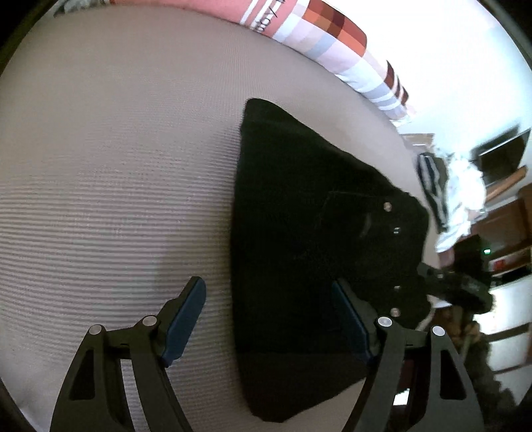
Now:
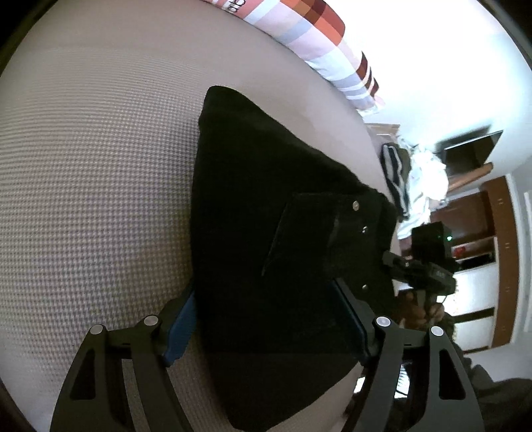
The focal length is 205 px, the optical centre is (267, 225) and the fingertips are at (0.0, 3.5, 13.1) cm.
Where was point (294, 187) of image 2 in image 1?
[328, 184]
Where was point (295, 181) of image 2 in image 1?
[328, 179]
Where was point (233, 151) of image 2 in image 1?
[272, 152]
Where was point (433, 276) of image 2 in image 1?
[466, 289]
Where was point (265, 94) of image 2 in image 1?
[300, 108]
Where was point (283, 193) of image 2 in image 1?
[318, 190]
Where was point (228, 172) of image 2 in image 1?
[267, 170]
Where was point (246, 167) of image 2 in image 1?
[284, 166]
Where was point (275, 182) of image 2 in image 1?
[310, 179]
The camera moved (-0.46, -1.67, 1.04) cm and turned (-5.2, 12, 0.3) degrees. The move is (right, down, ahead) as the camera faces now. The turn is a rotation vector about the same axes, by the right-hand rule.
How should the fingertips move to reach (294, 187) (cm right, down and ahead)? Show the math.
In image 1: (328, 184)
Lens distortion: small
Without the rotation = (328, 184) rotated by (5.2, -12, -0.3) degrees = (284, 166)
Parallax in y = 166 - 187 = -21 px
Pixels from centre = 166 - 225 = -59 px
Depth = (focal length × move down - pixels from centre × move ahead) / parallax = (205 × (-1.67) - (-59) × 1.04) / (-21) = (-342.35 - (-61.36)) / (-21) = -280.99 / (-21) = 13.4 cm
Right of the camera = (x - centre x) × depth / focal length = (294 - 267) × 13.4 / 205 = 1.8 cm
Down from the camera = (y - centre y) × depth / focal length = (187 - 225) × 13.4 / 205 = -2.5 cm
From the fingertips = (right, down, depth) - fingertips = (1.8, -2.5, 13.4) - (0.0, 3.5, 13.1) = (1.8, -6.0, 0.3) cm
Between the fingers? no
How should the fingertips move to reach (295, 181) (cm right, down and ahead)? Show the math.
In image 1: (328, 179)
Lens distortion: small
Without the rotation = (328, 179) rotated by (5.2, -12, -0.3) degrees = (284, 161)
Parallax in y = 161 - 181 = -20 px
Pixels from centre = 161 - 225 = -64 px
Depth = (focal length × move down - pixels from centre × move ahead) / parallax = (205 × (-1.67) - (-64) × 1.04) / (-20) = (-342.35 - (-66.56)) / (-20) = -275.79 / (-20) = 13.8 cm
Right of the camera = (x - centre x) × depth / focal length = (295 - 267) × 13.8 / 205 = 1.9 cm
Down from the camera = (y - centre y) × depth / focal length = (181 - 225) × 13.8 / 205 = -3.0 cm
From the fingertips = (right, down, depth) - fingertips = (1.9, -3.0, 13.8) - (0.0, 3.5, 13.1) = (1.9, -6.5, 0.7) cm
Between the fingers? no
